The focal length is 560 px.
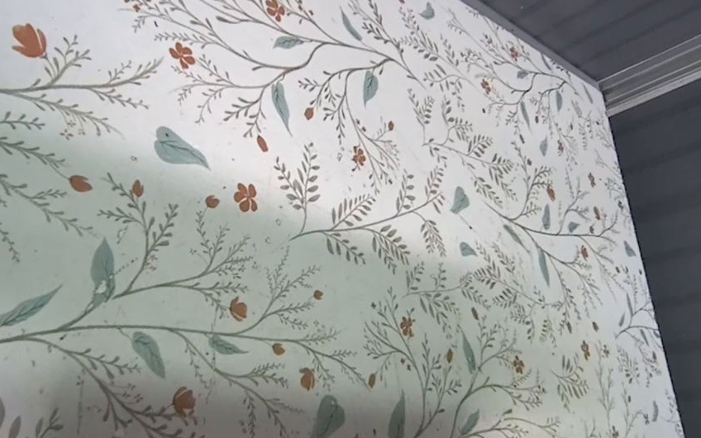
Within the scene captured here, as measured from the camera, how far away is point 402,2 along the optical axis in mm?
489

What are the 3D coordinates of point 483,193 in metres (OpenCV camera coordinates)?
(0.112, -0.019, 0.500)

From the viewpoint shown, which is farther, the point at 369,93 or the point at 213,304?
the point at 369,93

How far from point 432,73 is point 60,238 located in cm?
34.9

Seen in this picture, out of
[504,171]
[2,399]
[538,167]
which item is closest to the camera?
[2,399]

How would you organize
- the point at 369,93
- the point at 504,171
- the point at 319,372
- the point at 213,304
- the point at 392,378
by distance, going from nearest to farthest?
the point at 213,304, the point at 319,372, the point at 392,378, the point at 369,93, the point at 504,171

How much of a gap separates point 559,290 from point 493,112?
0.559 feet

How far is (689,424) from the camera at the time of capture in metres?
0.745

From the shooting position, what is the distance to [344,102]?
39.7 centimetres

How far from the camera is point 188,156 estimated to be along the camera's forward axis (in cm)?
28.9

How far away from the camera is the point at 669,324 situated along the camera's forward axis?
0.780 m

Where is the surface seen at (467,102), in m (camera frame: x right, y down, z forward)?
(0.103, -0.097, 0.525)

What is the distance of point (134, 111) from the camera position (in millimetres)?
272

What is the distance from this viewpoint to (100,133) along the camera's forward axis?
0.840 feet

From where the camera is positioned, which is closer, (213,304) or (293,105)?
(213,304)

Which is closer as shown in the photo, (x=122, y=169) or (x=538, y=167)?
(x=122, y=169)

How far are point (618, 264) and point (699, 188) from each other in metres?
0.199

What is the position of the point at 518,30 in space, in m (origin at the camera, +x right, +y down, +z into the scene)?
(0.183, -0.194, 0.652)

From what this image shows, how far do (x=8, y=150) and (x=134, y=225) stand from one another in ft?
0.200

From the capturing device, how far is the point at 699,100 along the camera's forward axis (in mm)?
797

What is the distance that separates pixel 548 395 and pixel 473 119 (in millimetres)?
234

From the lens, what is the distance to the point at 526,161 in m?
0.577

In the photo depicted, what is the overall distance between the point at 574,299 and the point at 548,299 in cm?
5.4
